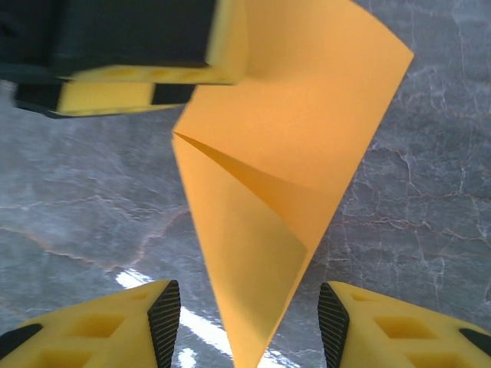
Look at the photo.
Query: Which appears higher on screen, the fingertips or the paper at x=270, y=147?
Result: the paper at x=270, y=147
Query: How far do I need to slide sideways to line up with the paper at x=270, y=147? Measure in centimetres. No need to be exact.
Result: 1 cm right
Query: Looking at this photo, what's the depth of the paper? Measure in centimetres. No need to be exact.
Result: approx. 16 cm
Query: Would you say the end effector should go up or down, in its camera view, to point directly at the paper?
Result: up
